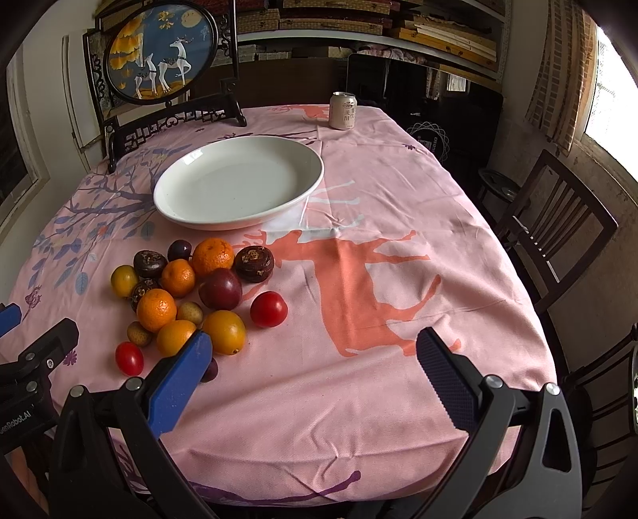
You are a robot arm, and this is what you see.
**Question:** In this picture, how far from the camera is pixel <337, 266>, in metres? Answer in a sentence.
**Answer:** The z-distance from the camera to pixel <337, 266> is 0.252 metres.

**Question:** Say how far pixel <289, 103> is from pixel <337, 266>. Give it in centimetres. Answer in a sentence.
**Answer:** The 3D distance between pixel <289, 103> and pixel <337, 266> comes to 116.0 centimetres.

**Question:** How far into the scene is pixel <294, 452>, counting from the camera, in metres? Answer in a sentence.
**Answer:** The z-distance from the camera to pixel <294, 452> is 0.132 metres.

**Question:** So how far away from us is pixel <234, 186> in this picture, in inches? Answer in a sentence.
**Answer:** The distance between the lens and pixel <234, 186> is 13.4 inches.

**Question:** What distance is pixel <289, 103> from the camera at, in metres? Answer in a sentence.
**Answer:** The estimated depth of pixel <289, 103> from the camera is 1.069 metres.

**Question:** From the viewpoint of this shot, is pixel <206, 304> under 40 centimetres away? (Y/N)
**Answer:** Y.

